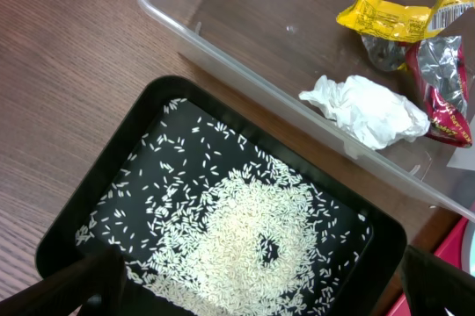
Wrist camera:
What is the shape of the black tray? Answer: Rectangular with rounded corners
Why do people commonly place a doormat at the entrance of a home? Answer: A doormat allows people to wipe dirt and moisture from their shoes before they enter.
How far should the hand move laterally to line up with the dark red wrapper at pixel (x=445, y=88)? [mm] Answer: 157 mm to the right
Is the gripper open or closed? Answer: Open
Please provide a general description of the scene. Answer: A black tray holding many small white grains rests on a brown wood-grain surface. Beside it is a clear plastic container with a crumpled white tissue and several shiny wrappers inside. Dark gripper fingers are visible near the lower edge of the view.
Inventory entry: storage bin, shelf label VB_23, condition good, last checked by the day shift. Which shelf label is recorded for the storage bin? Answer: The recorded shelf label is VB_23.
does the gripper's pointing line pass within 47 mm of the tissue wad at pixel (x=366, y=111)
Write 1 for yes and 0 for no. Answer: 0
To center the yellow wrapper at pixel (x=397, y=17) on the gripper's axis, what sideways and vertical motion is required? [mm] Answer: 116 mm to the right, then 74 mm up
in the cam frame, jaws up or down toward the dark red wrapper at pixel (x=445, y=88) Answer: up
